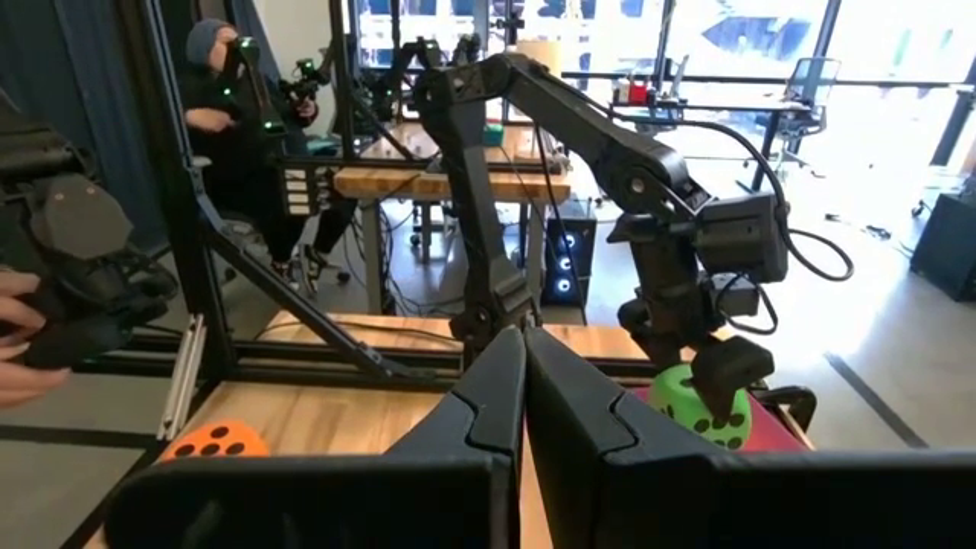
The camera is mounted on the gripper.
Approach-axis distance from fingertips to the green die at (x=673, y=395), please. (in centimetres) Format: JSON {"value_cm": 31.1}
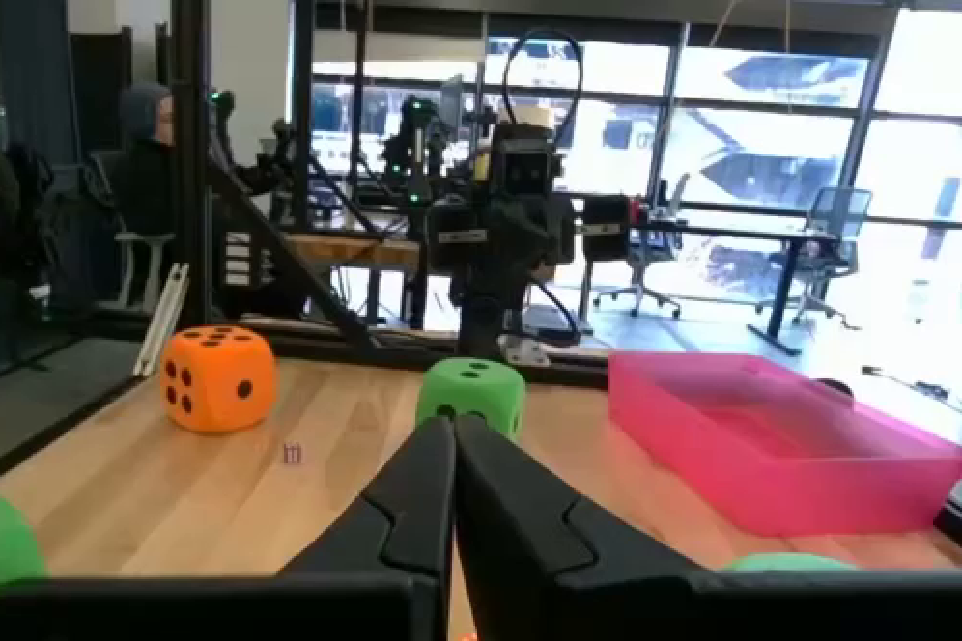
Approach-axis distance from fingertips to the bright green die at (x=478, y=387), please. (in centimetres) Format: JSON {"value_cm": 37.1}
